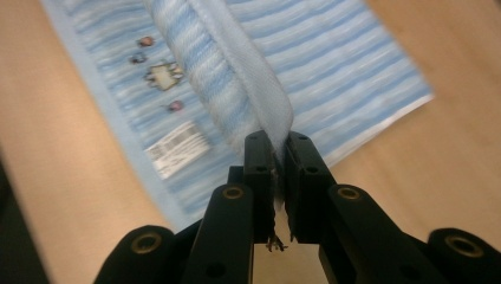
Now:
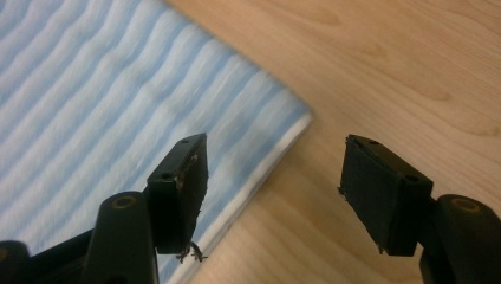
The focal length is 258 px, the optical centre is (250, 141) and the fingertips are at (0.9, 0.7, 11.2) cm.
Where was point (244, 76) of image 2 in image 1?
[396, 56]
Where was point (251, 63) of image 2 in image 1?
[404, 49]
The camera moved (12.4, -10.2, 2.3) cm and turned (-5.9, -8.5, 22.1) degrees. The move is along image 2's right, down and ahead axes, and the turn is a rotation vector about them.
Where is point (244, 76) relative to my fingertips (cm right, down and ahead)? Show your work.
Match in image 1: (396, 56)
Lens distortion: small
With the camera's turn undone = (396, 56) rotated by (5.9, 8.5, -22.1) degrees = (404, -49)
Parallax in x = 404 - 244 = 160 px
Pixels from centre = 404 - 250 = 154 px
Depth = (focal length * move right - pixels from centre * move ahead) / parallax = (258 * 12.4 - 154 * 2.3) / 160 = (3199.2 - 354.2) / 160 = 2845 / 160 = 17.8 cm
Right of the camera = (x - centre x) * depth / focal length = (244 - 250) * 17.8 / 258 = -0.4 cm
Down from the camera = (y - centre y) * depth / focal length = (76 - 141) * 17.8 / 258 = -4.5 cm
Offset = (right, down, depth) - fingertips = (-0.4, -4.5, 17.8) - (0.9, 0.7, 11.2) = (-1.3, -5.2, 6.6) cm
Between the fingers? no
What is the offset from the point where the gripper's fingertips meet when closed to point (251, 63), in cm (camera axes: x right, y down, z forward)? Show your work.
Match in image 1: (404, 49)
Lens distortion: small
With the camera's turn undone = (404, 49) rotated by (5.9, 8.5, -22.1) degrees = (410, -61)
Parallax in x = 410 - 251 = 159 px
Pixels from centre = 410 - 250 = 160 px
Depth = (focal length * move right - pixels from centre * move ahead) / parallax = (258 * 12.4 - 160 * 2.3) / 159 = (3199.2 - 368) / 159 = 2831.2 / 159 = 17.8 cm
Right of the camera = (x - centre x) * depth / focal length = (251 - 250) * 17.8 / 258 = 0.1 cm
Down from the camera = (y - centre y) * depth / focal length = (63 - 141) * 17.8 / 258 = -5.4 cm
Offset = (right, down, depth) - fingertips = (0.1, -5.4, 17.8) - (0.9, 0.7, 11.2) = (-0.8, -6.1, 6.6) cm
Between the fingers? no
